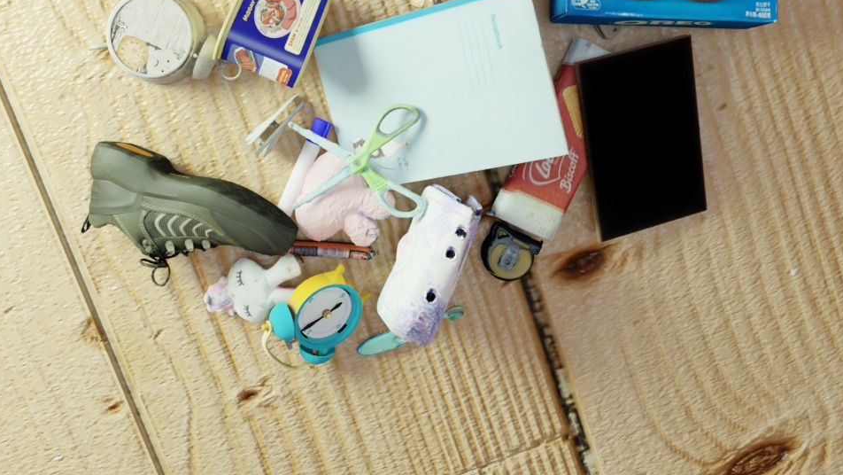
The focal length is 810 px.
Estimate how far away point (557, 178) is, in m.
0.90
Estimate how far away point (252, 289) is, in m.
0.91
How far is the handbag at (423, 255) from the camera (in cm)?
88.4
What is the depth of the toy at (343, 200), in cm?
90.4
